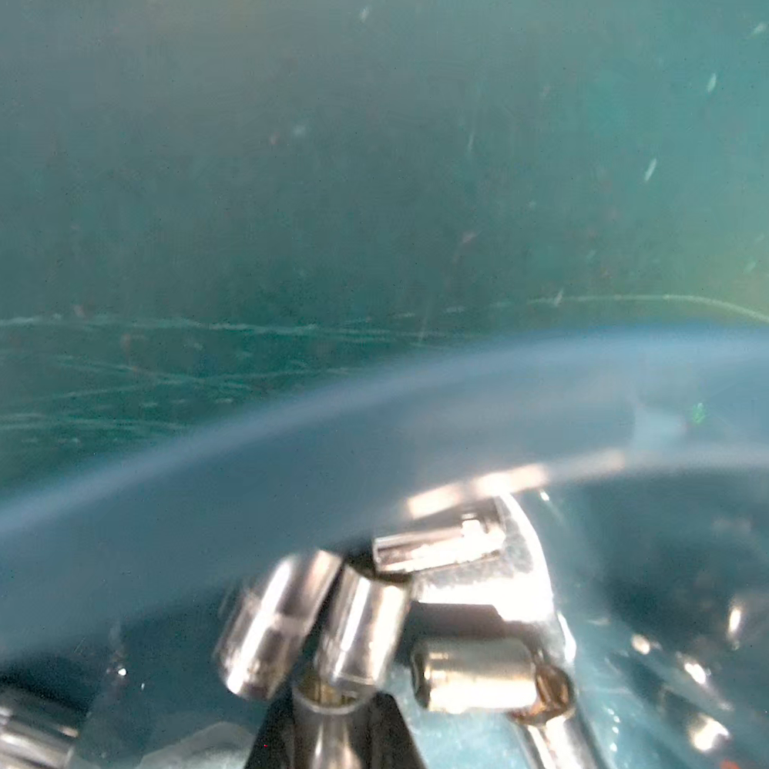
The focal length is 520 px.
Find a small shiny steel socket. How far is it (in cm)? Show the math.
Location: (272, 620)
Opposite edges: (237, 601), (308, 635)
Size in pixels = √((308 - 237)² + (635 - 601)²) = 79 px
True size ≈ 1.2 cm
Depth = focal length · true size / size in pixels = 520 · 1.2 / 79 = 7.9 cm
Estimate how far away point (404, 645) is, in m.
0.092
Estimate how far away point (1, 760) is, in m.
0.085
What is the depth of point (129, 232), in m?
0.075
